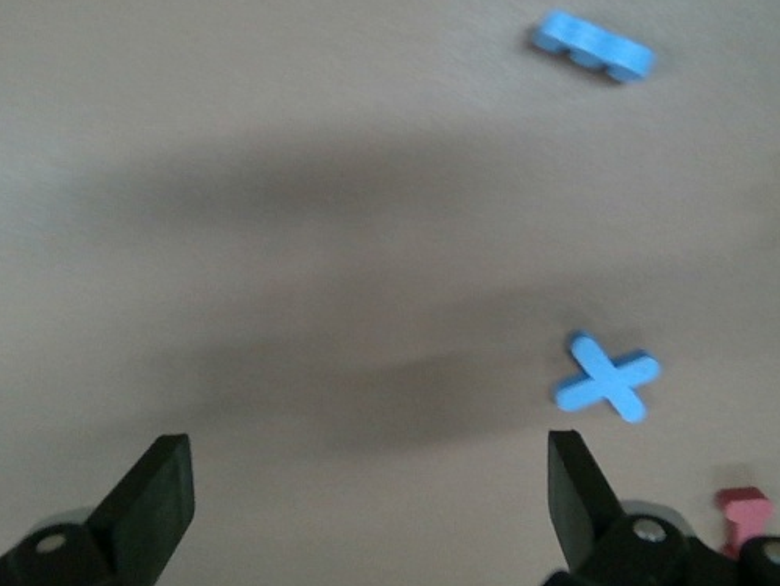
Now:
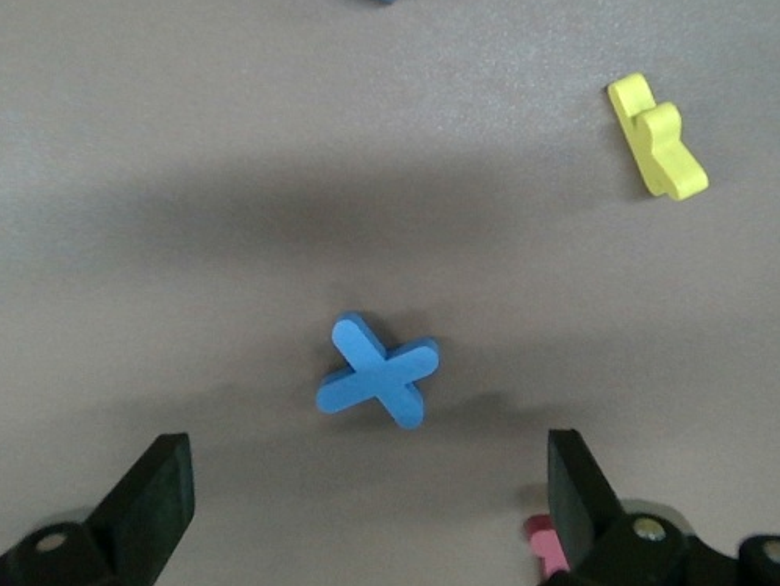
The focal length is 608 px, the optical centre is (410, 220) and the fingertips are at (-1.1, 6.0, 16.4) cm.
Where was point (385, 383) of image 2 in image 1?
[614, 386]
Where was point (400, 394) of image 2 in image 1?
[625, 394]
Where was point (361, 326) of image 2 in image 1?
[595, 342]
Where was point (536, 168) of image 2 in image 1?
[735, 212]
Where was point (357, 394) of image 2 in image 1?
[591, 394]
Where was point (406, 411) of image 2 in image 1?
[631, 407]
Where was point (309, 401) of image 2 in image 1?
[547, 400]
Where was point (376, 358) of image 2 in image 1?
[608, 367]
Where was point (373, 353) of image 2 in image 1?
[606, 363]
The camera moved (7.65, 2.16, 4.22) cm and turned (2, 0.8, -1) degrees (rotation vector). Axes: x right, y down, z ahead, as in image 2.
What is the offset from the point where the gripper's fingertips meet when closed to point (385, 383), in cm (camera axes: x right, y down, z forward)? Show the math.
In image 1: (614, 386)
Lens distortion: small
Corrected for the turn = (614, 386) rotated by (-2, -0.8, 1) degrees = (604, 412)
Parallax in x = 604 - 385 = 219 px
Pixels from centre = 604 - 410 = 194 px
Depth = (focal length * move right - pixels from centre * move ahead) / parallax = (608 * 7.65 - 194 * 4.22) / 219 = (4651.2 - 818.68) / 219 = 3832.52 / 219 = 17.5 cm
Right of the camera = (x - centre x) * depth / focal length = (385 - 410) * 17.5 / 608 = -0.7 cm
Down from the camera = (y - centre y) * depth / focal length = (383 - 220) * 17.5 / 608 = 4.7 cm
From the fingertips = (right, down, depth) - fingertips = (-0.7, 4.7, 17.5) - (-1.1, 6.0, 16.4) = (0.4, -1.3, 1.1) cm
Would closing now pinch that exact spot? maybe
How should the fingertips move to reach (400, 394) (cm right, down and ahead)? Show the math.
In image 1: (625, 394)
Lens distortion: small
Corrected for the turn = (625, 394) rotated by (-2, -0.8, 1) degrees = (614, 420)
Parallax in x = 614 - 400 = 214 px
Pixels from centre = 614 - 410 = 204 px
Depth = (focal length * move right - pixels from centre * move ahead) / parallax = (608 * 7.65 - 204 * 4.22) / 214 = (4651.2 - 860.88) / 214 = 3790.32 / 214 = 17.7 cm
Right of the camera = (x - centre x) * depth / focal length = (400 - 410) * 17.7 / 608 = -0.3 cm
Down from the camera = (y - centre y) * depth / focal length = (394 - 220) * 17.7 / 608 = 5.1 cm
From the fingertips = (right, down, depth) - fingertips = (-0.3, 5.1, 17.7) - (-1.1, 6.0, 16.4) = (0.8, -0.9, 1.3) cm
Would closing now pinch that exact spot? maybe
